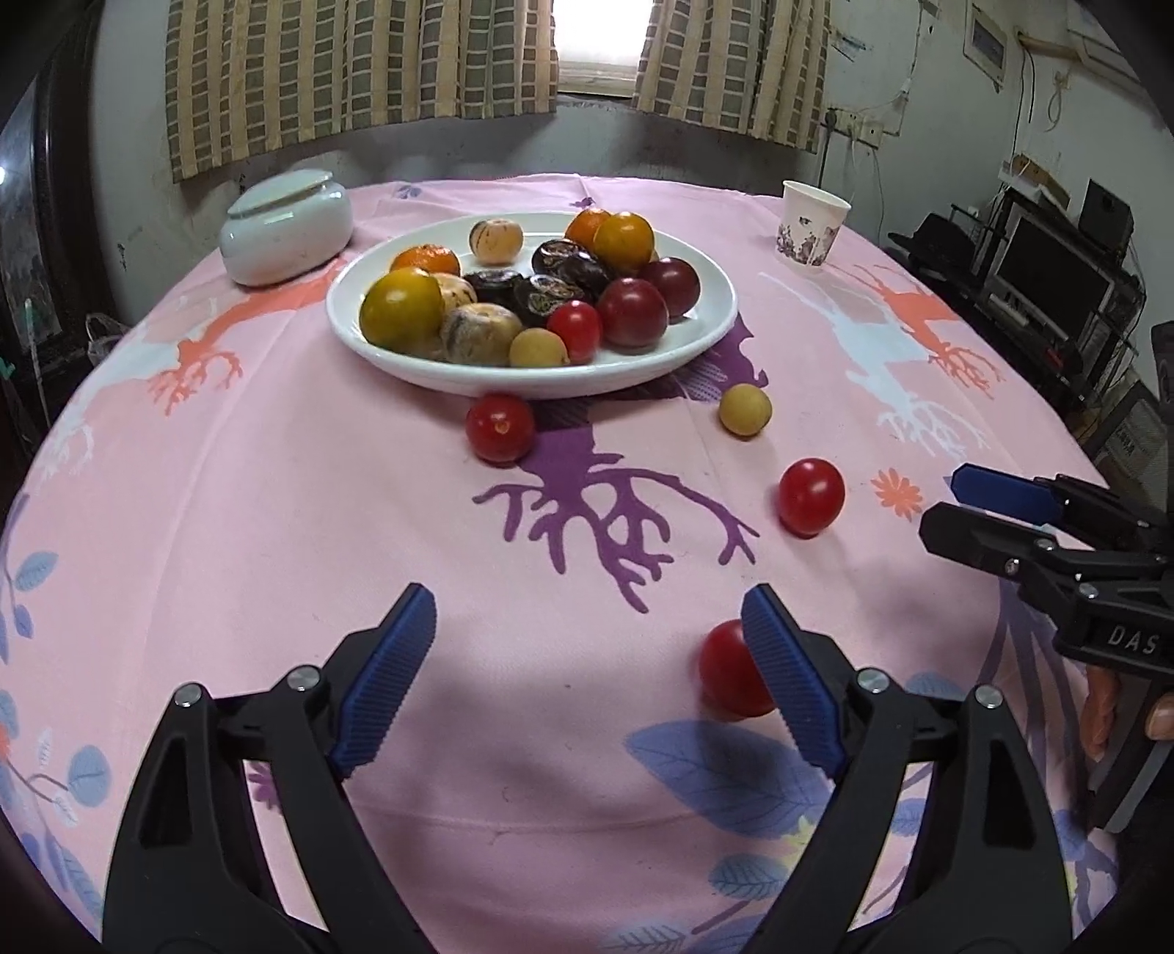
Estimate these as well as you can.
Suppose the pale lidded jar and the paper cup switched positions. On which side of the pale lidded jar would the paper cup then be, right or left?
Left.
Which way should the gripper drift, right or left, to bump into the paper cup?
Right.
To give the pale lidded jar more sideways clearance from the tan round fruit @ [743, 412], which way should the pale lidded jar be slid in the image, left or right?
Left.
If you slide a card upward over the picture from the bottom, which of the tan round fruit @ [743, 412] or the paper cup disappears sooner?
The tan round fruit.
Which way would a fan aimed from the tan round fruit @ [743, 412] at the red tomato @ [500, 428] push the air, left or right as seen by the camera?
Left.
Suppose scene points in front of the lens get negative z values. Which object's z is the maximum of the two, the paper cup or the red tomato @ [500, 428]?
The red tomato.
